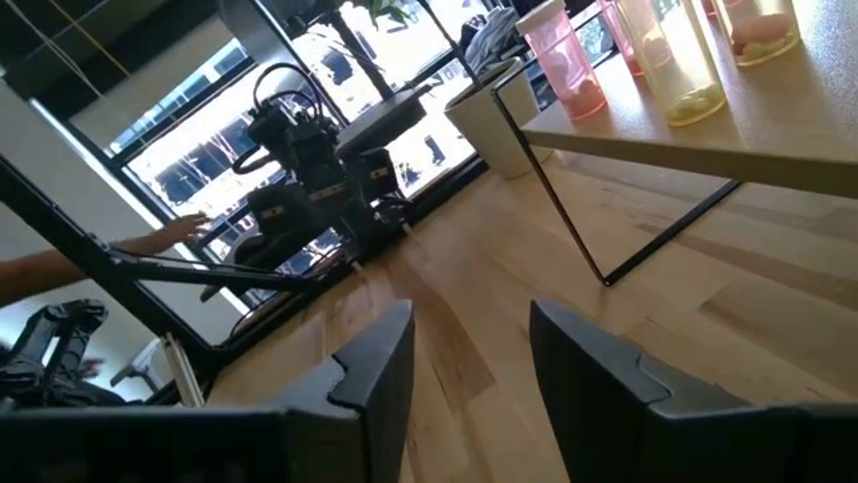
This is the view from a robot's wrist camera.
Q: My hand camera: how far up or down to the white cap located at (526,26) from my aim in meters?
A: Estimate: 0.082 m up.
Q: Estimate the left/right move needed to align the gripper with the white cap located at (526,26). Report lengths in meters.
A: It's 0.035 m right.
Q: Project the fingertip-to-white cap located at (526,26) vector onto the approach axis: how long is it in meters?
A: Around 0.153 m forward.
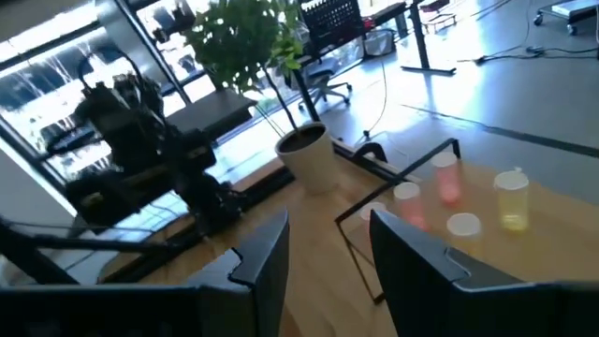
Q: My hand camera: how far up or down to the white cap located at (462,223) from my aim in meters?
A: Estimate: 0.081 m down.
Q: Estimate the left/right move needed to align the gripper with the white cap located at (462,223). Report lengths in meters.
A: It's 0.126 m right.
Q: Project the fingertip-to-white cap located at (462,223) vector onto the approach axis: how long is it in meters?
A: Around 0.134 m forward.
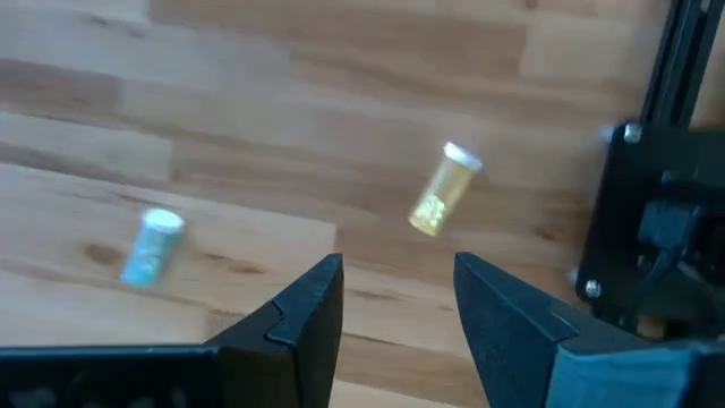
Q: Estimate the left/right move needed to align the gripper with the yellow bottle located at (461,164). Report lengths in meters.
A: It's 0.058 m right.
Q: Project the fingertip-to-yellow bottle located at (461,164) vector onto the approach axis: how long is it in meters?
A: Around 0.176 m forward.
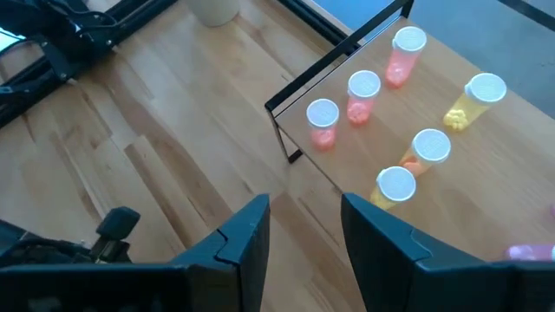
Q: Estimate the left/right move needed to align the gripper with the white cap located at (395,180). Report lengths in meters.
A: It's 0.073 m right.
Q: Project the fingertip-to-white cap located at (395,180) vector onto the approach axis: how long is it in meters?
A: Around 0.093 m forward.
